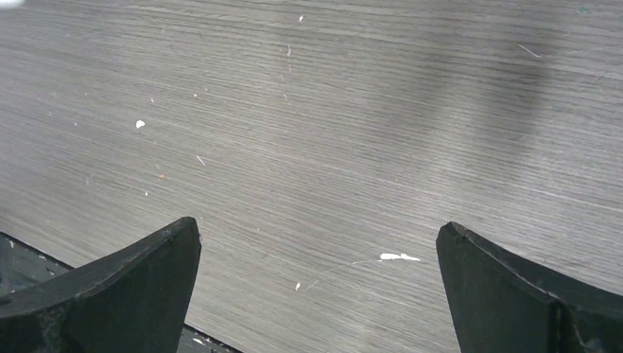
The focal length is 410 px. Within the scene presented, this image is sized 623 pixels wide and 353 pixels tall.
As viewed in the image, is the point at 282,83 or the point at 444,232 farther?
the point at 282,83

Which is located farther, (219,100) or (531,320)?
(219,100)

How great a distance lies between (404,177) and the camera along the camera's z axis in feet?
0.829

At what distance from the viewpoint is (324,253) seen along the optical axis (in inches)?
11.72

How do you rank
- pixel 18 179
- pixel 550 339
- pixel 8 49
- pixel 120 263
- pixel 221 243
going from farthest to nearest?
1. pixel 18 179
2. pixel 8 49
3. pixel 221 243
4. pixel 120 263
5. pixel 550 339

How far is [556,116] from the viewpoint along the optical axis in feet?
0.672

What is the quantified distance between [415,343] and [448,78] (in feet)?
0.605

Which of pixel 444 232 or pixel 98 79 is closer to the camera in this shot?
pixel 444 232

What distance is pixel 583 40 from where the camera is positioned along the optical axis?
19.0cm

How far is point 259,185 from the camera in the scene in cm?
30.6

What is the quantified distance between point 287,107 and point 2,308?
8.54 inches

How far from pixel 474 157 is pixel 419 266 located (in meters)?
0.082

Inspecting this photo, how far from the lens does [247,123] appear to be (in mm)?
293

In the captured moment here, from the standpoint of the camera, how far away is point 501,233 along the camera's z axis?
0.236 metres

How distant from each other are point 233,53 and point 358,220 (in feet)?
0.463

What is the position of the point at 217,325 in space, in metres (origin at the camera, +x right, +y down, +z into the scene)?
(-0.086, 0.137, 0.379)

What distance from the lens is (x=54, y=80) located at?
14.68 inches

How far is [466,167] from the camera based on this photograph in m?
0.233

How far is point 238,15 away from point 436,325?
0.806 ft

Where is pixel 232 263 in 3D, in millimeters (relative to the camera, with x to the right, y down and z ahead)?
(-66, 73, 345)

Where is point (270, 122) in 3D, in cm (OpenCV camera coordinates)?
(-2.8, -3.7, 28.4)

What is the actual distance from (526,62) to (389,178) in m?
0.099

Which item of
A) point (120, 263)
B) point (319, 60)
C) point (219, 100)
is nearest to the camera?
point (120, 263)
